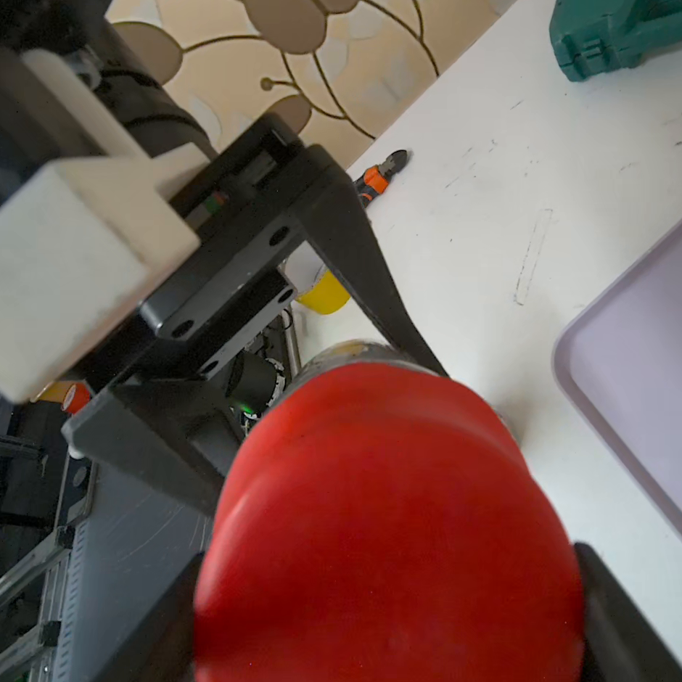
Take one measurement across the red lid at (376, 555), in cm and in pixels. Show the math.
Actual size ≈ 5.8 cm
Edges: (207, 555), (573, 555)
Apparent size = 573 - 207 = 366 px
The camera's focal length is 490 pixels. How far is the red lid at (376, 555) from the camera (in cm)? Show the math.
Depth = focal length × actual size / apparent size = 490 × 5.8 / 366 = 7.8 cm
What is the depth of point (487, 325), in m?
0.433
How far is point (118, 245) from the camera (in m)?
0.069
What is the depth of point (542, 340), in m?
0.393
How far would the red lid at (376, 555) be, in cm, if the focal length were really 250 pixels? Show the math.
Depth = focal length × actual size / apparent size = 250 × 5.8 / 366 = 4.0 cm
